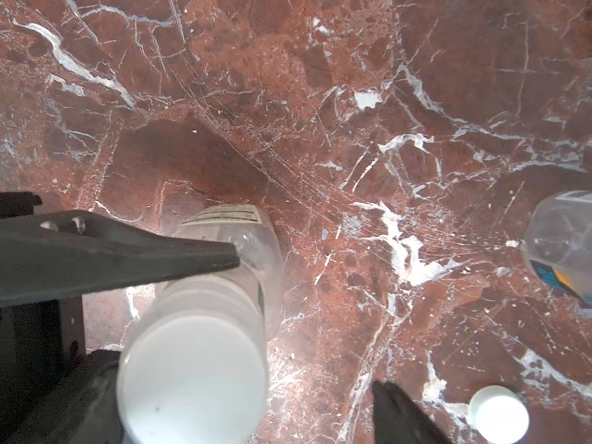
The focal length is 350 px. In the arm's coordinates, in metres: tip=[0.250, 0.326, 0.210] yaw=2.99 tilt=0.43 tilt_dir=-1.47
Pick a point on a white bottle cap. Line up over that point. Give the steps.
White bottle cap: at (496, 410)
Going straight down, the gripper lands at: (247, 396)
Error right in the image ≈ 0.177 m
Error up in the image ≈ -0.115 m
Image right, in the arm's axes = (cos(yaw), sin(yaw)) = (cos(2.99), sin(2.99)) = (-0.989, 0.151)
Image up, in the arm's axes = (-sin(yaw), cos(yaw)) = (-0.151, -0.989)
Move = error right * image right + error up * image up = 0.177 * (-0.989, 0.151) + (-0.115) * (-0.151, -0.989) = (-0.158, 0.140) m
Target = tip + move = (0.250, 0.326) + (-0.158, 0.140) = (0.092, 0.466) m
Length of the move = sqrt((-0.158)^2 + 0.140^2) = 0.211 m
Lined up already (within 0.02 m)? 0.211 >= 0.02, so no
